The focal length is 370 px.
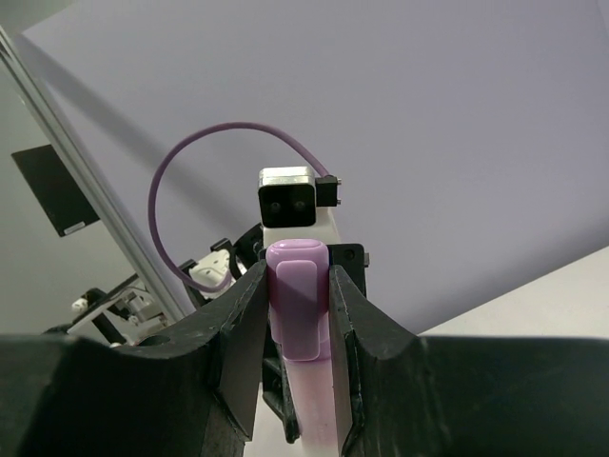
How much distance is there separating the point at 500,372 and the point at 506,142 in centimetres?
82.3

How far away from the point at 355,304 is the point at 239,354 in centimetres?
3.3

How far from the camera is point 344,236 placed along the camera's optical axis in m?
0.775

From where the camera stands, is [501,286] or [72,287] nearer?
[501,286]

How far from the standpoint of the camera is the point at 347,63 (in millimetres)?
697

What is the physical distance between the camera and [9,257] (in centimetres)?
202.4

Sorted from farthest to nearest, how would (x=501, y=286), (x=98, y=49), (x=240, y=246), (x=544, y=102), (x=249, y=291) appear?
(x=501, y=286) → (x=544, y=102) → (x=98, y=49) → (x=240, y=246) → (x=249, y=291)

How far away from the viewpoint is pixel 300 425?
0.175m

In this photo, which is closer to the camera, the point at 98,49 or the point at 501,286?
the point at 98,49

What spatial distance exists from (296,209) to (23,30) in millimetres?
749

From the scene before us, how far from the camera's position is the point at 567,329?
0.600m

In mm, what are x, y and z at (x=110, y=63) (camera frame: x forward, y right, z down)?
(685, -374, -301)

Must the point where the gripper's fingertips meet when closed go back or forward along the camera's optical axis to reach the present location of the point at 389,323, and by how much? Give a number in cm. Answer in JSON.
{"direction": "back", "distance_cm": 6.1}

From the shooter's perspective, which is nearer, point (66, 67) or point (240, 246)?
point (240, 246)

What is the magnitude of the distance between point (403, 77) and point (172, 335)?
2.384 ft

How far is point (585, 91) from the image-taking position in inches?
28.69

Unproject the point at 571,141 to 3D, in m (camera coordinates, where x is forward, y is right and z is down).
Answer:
(0.749, 0.524, -0.171)

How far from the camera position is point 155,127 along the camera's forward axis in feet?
2.335

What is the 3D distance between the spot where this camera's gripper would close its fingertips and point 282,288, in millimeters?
14

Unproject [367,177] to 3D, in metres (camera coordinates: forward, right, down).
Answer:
(0.748, 0.110, -0.097)

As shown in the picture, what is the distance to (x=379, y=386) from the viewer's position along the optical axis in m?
0.048

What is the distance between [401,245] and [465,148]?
23.3cm

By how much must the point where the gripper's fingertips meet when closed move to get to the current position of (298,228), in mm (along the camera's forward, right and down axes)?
(136, -5, -17)

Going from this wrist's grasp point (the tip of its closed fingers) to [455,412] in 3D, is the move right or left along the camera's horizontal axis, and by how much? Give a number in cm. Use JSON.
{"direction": "right", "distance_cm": 1.8}

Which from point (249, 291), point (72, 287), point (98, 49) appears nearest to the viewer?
point (249, 291)

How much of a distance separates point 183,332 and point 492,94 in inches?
31.29

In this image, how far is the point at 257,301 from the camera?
0.114 meters
